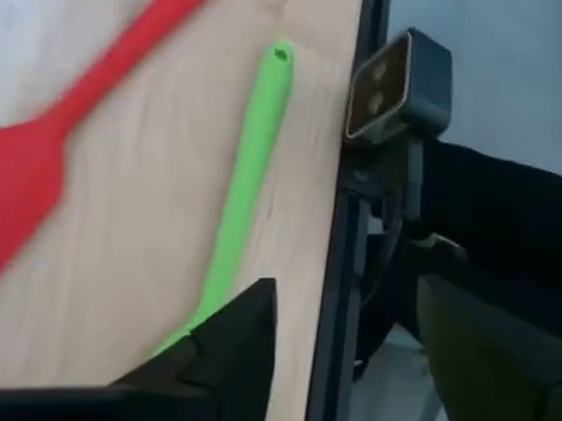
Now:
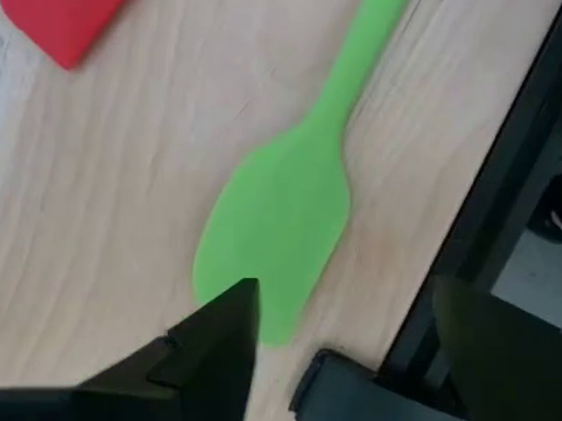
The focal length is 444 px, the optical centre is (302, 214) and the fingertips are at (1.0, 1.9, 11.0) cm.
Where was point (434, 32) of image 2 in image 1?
[268, 240]
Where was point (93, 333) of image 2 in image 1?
out of view
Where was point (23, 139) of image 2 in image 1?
out of view
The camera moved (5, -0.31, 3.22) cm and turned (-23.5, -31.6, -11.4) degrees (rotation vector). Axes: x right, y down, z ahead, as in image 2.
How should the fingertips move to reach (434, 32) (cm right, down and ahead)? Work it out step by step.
Same point in image 1: (268, 240)
Lens distortion: small
Corrected for the turn = (268, 240) rotated by (23.5, 31.6, 11.4) degrees = (555, 58)
Shift in x = 555 − 434 = 121 px
Pixels from centre = 555 − 302 = 253 px
Depth = (focal length × move right − pixels from centre × move ahead) ÷ shift = (444 × 5 − 253 × 3.22) ÷ 121 = (2220 − 814.66) ÷ 121 = 1405.34 ÷ 121 = 11.6 cm
Right of the camera = (x − centre x) × depth ÷ focal length = (434 − 302) × 11.6 ÷ 444 = 3.4 cm
Down from the camera = (y − centre y) × depth ÷ focal length = (32 − 214) × 11.6 ÷ 444 = -4.8 cm
Offset = (right, down, depth) − fingertips = (3.4, -4.8, 11.6) − (1.0, 1.9, 11.0) = (2.4, -6.7, 0.6) cm
Would closing now pinch that exact spot? no
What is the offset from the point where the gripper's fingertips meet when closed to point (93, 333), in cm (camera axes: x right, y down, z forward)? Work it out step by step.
Same point in image 1: out of view, so can't triangulate
Estimated depth ≈ 14.1 cm
Right of the camera = (x − centre x) × depth ÷ focal length = (93 − 302) × 14.1 ÷ 444 = -6.6 cm
Down from the camera = (y − centre y) × depth ÷ focal length = (333 − 214) × 14.1 ÷ 444 = 3.8 cm
Offset = (right, down, depth) − fingertips = (-6.6, 3.8, 14.1) − (1.0, 1.9, 11.0) = (-7.6, 1.9, 3.1) cm
Would closing now pinch that exact spot? no
